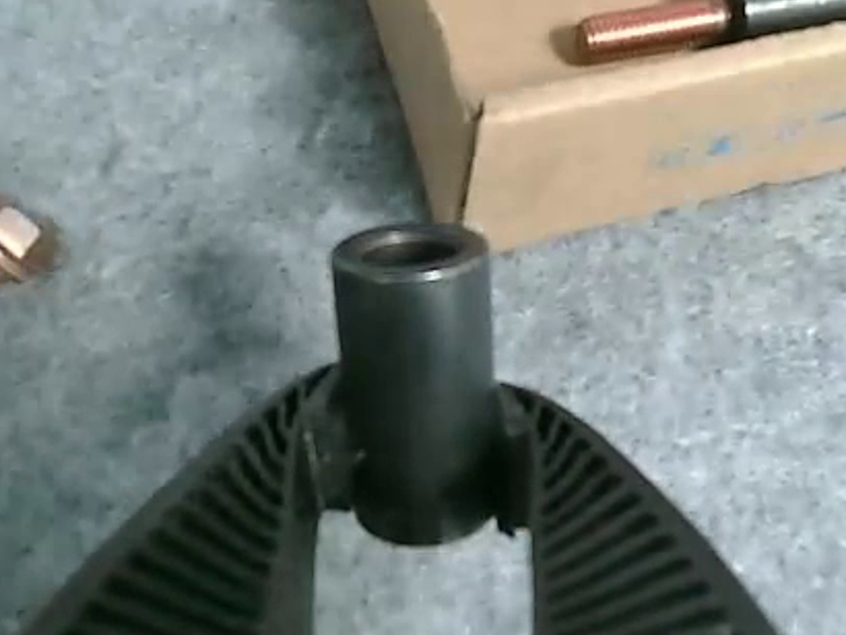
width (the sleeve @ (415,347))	19 mm
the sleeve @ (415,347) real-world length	39 mm
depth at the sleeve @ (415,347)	105 mm
